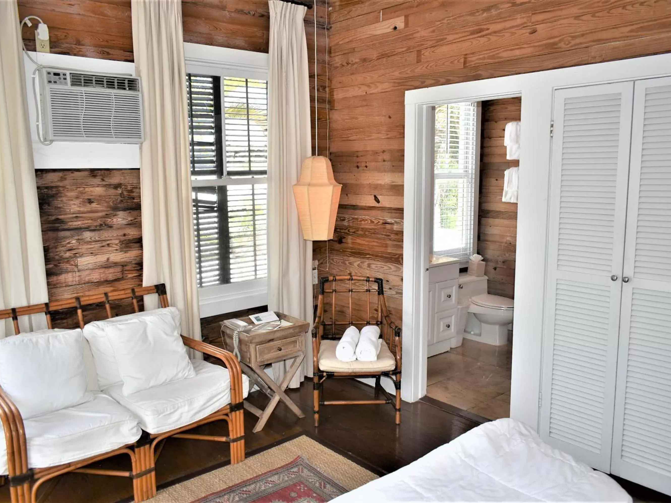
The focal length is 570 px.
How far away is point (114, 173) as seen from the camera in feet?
10.8

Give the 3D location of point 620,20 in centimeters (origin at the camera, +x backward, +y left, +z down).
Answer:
(-269, -133, -108)

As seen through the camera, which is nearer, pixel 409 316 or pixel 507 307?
pixel 409 316

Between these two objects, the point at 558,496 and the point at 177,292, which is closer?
the point at 558,496

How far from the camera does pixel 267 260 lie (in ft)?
13.2

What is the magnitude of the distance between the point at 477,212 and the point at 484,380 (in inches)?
73.8

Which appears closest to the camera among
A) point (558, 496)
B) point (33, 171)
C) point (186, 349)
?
point (558, 496)

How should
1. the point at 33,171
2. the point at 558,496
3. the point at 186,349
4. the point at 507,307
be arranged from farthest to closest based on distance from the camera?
the point at 507,307 > the point at 186,349 > the point at 33,171 > the point at 558,496

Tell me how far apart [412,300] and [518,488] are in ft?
6.41

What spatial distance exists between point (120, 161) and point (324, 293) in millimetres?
1842

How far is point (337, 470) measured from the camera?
2.99 meters

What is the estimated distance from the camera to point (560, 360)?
10.1ft

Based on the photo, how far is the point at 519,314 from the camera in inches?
127

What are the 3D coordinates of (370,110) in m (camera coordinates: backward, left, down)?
(-3.99, -0.25, -0.99)

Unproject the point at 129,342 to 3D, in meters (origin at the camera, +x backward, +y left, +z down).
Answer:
(-2.98, 1.09, 0.48)

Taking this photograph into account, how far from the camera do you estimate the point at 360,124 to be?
13.4 feet

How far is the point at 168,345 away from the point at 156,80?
1.52m

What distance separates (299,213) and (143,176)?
1.06 metres

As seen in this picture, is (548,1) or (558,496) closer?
(558,496)

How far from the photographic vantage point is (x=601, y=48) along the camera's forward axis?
2.77 m

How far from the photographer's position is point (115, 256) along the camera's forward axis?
334cm

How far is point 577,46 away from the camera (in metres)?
2.85

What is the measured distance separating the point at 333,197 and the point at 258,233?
674mm
